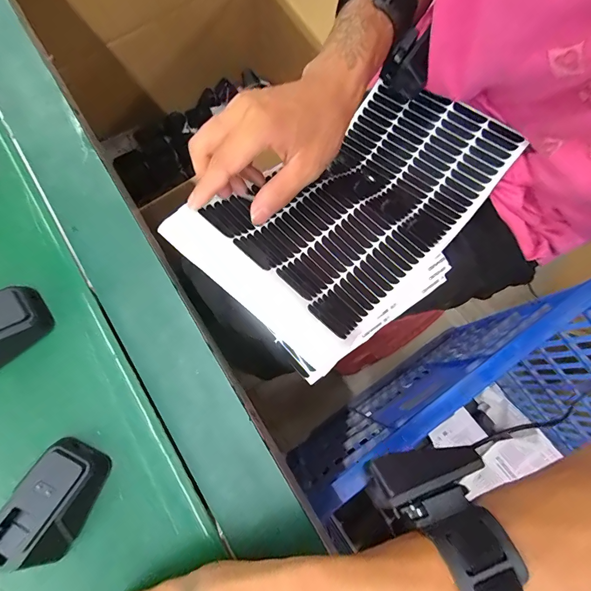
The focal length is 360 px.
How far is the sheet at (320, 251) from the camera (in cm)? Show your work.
Edge pixels: (240, 305), (486, 116)
True size ≈ 28.9 cm
Size in the image = √((486 − 240)² + (305 − 116)²) = 310 px
Distance from the camera = focal length × true size / size in the image = 360 × 28.9 / 310 = 33.6 cm
